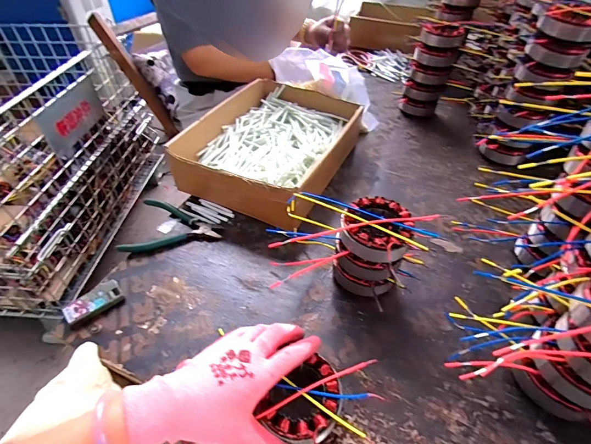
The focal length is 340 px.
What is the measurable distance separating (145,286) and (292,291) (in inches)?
7.83

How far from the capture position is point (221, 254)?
50.7 centimetres

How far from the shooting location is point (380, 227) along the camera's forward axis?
0.391 metres

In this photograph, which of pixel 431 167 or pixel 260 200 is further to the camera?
pixel 431 167

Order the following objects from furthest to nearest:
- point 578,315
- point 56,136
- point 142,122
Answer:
1. point 142,122
2. point 56,136
3. point 578,315

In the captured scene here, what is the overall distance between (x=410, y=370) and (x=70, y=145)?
0.972 metres

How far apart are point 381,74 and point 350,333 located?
0.818 metres

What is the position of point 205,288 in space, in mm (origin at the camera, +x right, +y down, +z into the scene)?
(-122, 90, 463)

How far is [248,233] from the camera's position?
538 mm

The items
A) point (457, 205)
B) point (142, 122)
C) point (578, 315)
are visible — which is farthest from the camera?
point (142, 122)

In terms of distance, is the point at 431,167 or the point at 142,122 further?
the point at 142,122

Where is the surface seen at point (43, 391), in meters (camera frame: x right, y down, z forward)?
(-0.253, 0.170, 0.342)

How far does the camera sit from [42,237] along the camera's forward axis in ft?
2.758

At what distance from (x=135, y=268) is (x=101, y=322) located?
8.4 centimetres

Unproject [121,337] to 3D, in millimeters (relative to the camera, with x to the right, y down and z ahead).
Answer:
(-211, 139, 412)

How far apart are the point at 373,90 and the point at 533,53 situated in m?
0.409

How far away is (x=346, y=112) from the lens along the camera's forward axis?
68.6 cm

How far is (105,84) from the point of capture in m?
1.053

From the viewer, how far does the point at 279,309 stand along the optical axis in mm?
448

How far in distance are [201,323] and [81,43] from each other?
1.202 metres

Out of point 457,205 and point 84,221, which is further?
point 84,221

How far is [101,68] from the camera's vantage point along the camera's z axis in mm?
1031

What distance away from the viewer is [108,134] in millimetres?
1057
